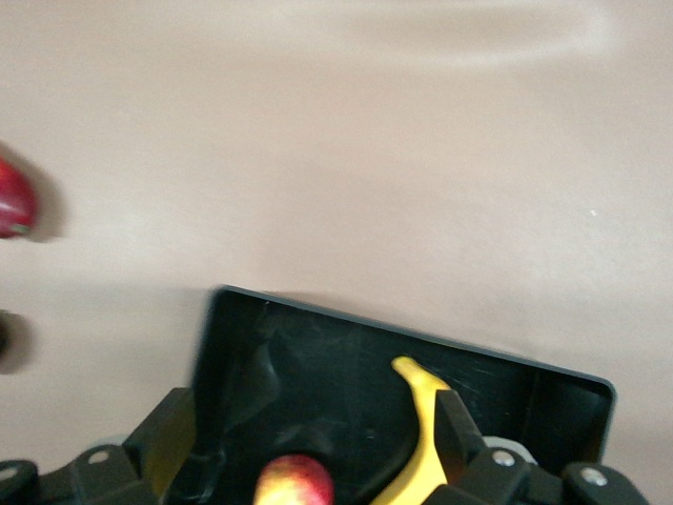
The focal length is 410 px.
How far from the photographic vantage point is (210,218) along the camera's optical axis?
1.355ft

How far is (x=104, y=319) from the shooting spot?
41.2 centimetres

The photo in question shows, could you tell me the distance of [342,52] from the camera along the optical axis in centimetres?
41.6

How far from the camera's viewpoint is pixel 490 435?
0.402 m

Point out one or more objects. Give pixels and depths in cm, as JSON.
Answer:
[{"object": "small red-and-yellow apple", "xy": [294, 483], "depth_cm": 34.5}]

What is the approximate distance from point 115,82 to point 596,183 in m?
0.503

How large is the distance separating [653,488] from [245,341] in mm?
429

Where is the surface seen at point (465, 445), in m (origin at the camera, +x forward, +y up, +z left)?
(0.116, -0.054, -0.036)

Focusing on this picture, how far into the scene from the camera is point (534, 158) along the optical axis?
0.411 meters

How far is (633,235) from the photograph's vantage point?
0.408 m

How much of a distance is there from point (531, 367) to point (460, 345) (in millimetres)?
82

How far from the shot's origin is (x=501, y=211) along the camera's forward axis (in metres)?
0.410

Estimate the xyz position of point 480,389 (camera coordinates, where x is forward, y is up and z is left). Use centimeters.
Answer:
(40.3, -13.2, -13.9)

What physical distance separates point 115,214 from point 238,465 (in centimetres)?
28.3

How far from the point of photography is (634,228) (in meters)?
0.408
